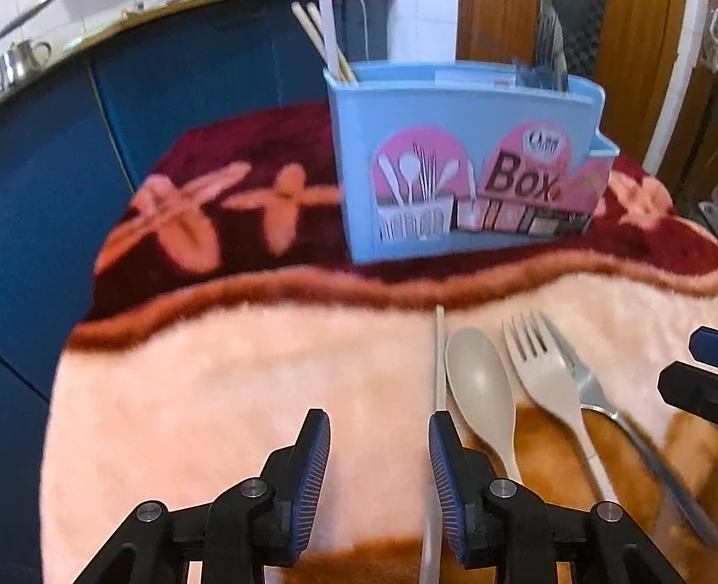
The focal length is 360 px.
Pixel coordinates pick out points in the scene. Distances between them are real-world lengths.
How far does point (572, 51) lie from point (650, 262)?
1.280 m

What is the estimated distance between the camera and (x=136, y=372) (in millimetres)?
169

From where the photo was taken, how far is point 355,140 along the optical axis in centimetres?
16.3

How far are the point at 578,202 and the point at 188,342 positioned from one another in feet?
0.854

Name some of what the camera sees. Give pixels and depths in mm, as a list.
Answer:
- beige fork (543, 378): 149 mm
- beige spoon (479, 388): 146 mm
- metal fork (617, 417): 132 mm
- thin pale chopstick (438, 360): 159 mm

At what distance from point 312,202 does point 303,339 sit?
124 mm

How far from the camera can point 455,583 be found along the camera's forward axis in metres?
0.098

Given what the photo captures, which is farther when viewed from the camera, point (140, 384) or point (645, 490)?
point (140, 384)

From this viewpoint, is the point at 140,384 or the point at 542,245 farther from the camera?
the point at 542,245

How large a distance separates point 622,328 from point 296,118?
1.299ft

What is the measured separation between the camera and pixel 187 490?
0.127 meters

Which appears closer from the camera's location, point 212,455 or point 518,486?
point 518,486

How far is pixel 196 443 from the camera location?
0.466 ft

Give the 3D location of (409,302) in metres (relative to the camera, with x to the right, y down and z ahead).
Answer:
(0.027, 0.006, 0.189)

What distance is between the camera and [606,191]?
0.908 ft

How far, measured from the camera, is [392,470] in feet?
0.431

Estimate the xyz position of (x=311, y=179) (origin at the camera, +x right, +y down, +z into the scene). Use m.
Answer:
(-0.040, -0.093, 0.285)

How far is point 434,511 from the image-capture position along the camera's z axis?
11.8cm
